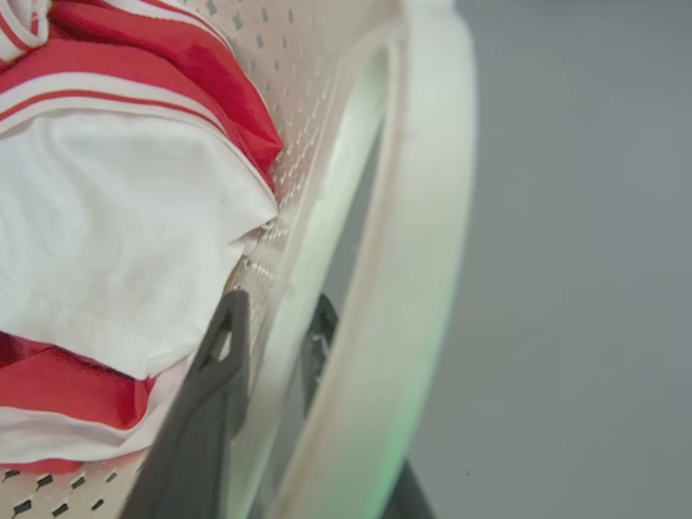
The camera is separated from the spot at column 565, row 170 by 0.44m.
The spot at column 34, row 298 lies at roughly 0.17m from the camera.
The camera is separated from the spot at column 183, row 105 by 0.19m.
